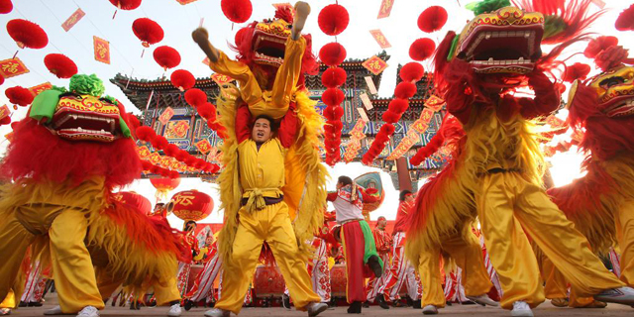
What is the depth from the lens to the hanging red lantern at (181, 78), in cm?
456.2
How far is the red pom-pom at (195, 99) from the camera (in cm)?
474.6
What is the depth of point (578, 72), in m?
3.381
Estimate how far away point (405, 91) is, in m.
5.031
